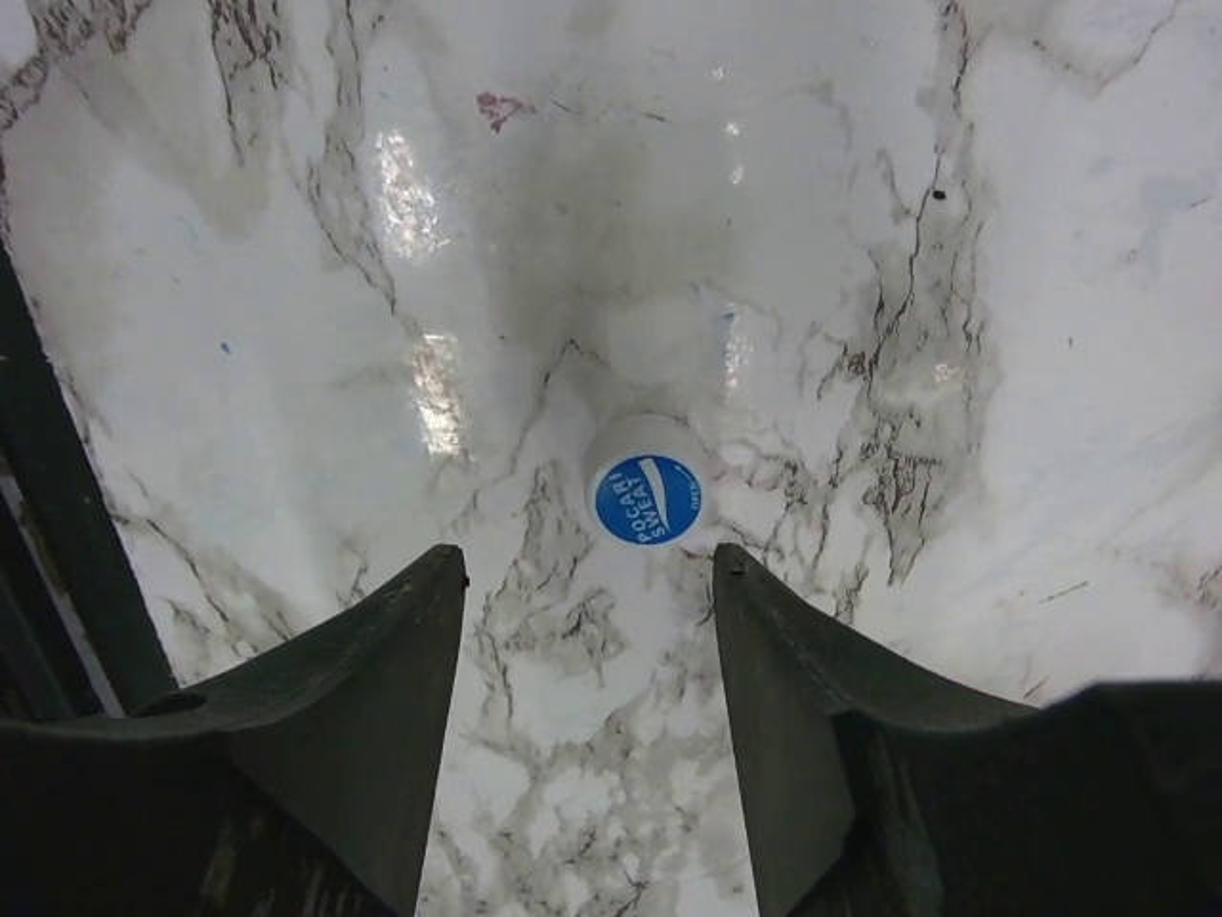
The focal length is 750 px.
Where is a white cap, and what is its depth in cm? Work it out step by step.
Position in the image: (646, 463)
Edge pixels: (642, 415), (650, 544)
Span in the image = √((650 - 642)² + (544 - 415)²) = 129 px
True span ≈ 3.1 cm
Depth = focal length · true span / span in the image = 750 · 3.1 / 129 = 18.0 cm
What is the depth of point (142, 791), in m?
0.050
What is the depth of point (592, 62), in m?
0.143
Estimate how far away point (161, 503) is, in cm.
19.0
